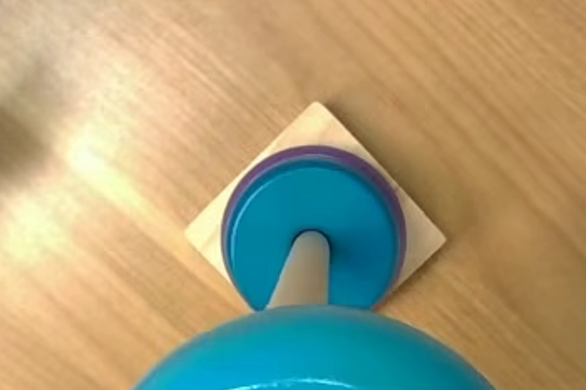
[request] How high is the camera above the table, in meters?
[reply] 0.304 metres
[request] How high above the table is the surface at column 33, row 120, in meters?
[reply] 0.000 metres
